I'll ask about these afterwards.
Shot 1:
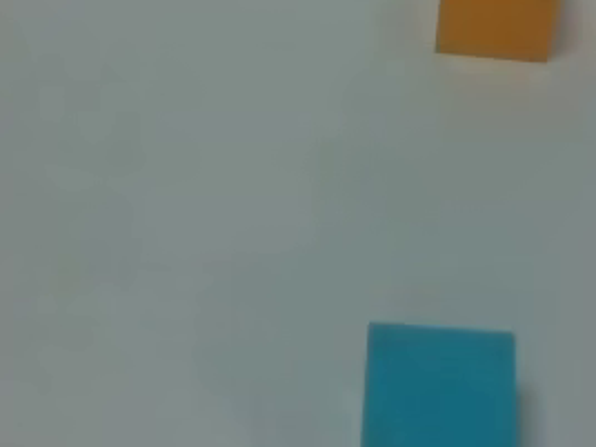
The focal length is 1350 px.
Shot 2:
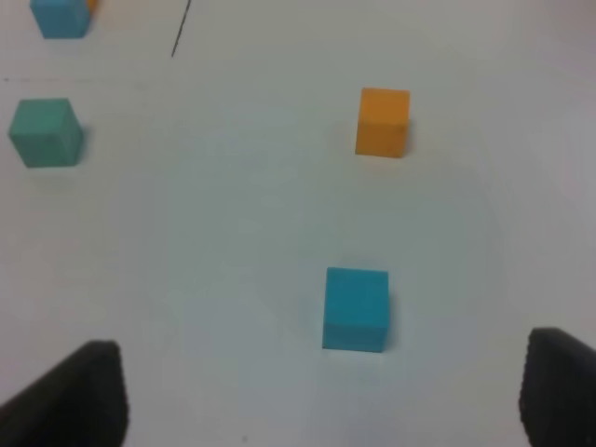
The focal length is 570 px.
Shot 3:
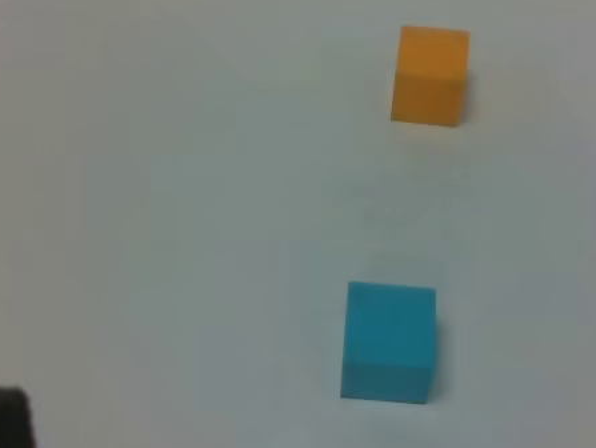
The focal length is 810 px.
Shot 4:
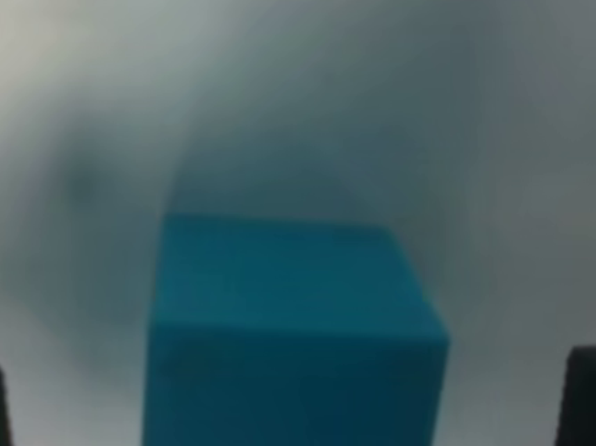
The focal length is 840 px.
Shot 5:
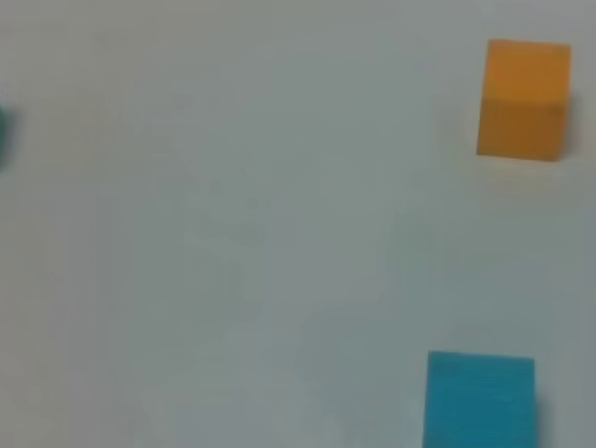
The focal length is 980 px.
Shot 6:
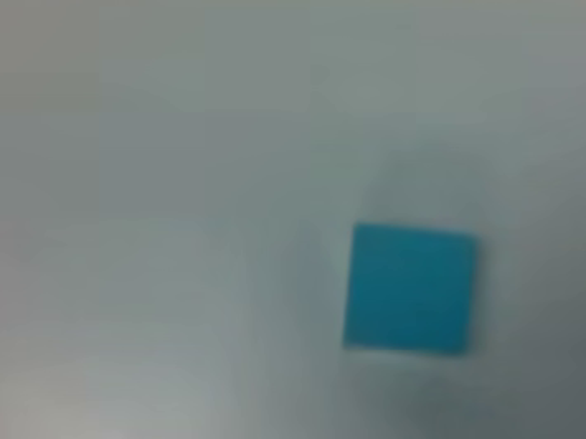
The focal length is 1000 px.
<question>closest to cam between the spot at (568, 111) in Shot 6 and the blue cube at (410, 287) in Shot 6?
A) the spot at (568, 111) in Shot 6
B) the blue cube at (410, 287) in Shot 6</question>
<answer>B)</answer>
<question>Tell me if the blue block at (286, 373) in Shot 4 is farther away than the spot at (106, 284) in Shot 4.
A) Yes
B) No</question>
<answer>B)</answer>
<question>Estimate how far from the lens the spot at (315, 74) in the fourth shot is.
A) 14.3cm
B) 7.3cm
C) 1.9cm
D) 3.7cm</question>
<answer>A)</answer>
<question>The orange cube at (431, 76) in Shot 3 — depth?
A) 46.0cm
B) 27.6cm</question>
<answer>A)</answer>
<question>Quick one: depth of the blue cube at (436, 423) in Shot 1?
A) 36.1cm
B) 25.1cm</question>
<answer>A)</answer>
